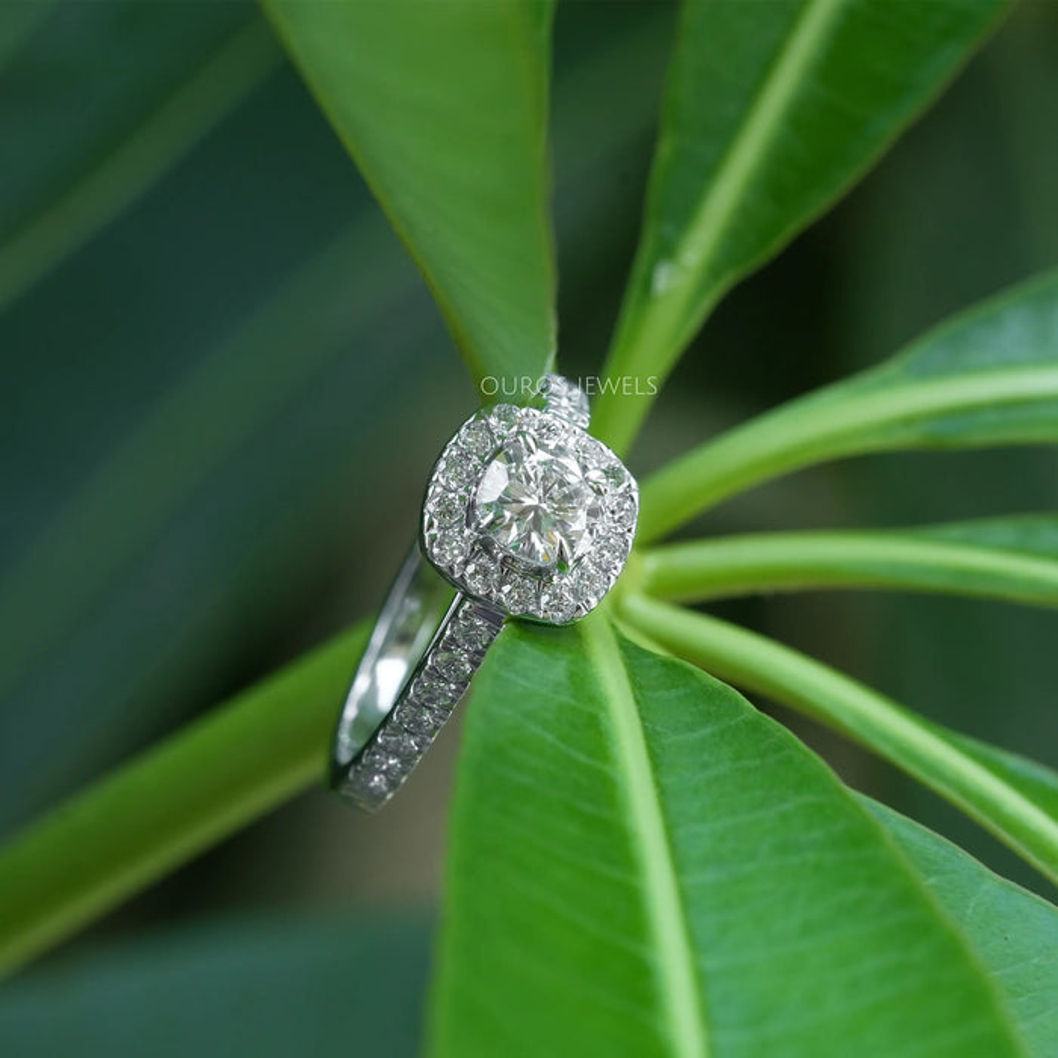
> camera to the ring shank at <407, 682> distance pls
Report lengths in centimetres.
Its depth is about 8.8 centimetres.
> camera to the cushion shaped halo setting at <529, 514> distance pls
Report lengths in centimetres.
Its depth is about 8.2 centimetres.
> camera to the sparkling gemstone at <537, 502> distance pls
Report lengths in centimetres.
Its depth is about 8.2 centimetres.
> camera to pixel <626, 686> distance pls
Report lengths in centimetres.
Its depth is about 7.5 centimetres.
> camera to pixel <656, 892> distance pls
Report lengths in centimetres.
Its depth is about 6.5 centimetres.
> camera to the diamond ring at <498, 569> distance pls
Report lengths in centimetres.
Its depth is about 8.1 centimetres.
